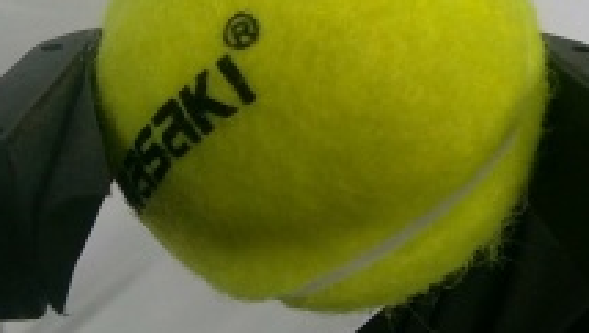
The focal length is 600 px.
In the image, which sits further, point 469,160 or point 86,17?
point 86,17

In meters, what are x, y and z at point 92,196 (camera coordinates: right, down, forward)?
(-0.032, 0.005, 0.096)

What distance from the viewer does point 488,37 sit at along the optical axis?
8.1 centimetres

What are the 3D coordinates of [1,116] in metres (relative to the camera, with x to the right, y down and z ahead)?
(-0.038, -0.006, 0.076)

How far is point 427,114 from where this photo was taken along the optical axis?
3.04 inches

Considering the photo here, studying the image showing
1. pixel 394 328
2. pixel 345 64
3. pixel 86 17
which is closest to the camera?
pixel 345 64

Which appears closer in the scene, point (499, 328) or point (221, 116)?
point (221, 116)

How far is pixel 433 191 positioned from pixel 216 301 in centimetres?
17.5

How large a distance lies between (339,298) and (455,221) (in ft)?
0.07

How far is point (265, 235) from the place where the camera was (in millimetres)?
87

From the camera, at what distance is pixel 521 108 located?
0.09 m

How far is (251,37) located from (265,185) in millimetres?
20

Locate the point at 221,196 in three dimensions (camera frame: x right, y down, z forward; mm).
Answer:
(-10, 4, 86)

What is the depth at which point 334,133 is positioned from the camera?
0.08 m

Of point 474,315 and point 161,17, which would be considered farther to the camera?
point 474,315

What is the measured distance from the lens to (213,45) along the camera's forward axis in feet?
0.26

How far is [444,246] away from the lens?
87 mm

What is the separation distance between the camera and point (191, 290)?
0.24 m

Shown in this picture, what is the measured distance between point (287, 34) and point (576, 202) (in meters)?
0.05

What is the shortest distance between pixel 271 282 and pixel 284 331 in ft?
0.57

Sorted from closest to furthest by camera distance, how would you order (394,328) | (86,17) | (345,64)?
(345,64)
(86,17)
(394,328)

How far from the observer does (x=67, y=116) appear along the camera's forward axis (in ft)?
0.29
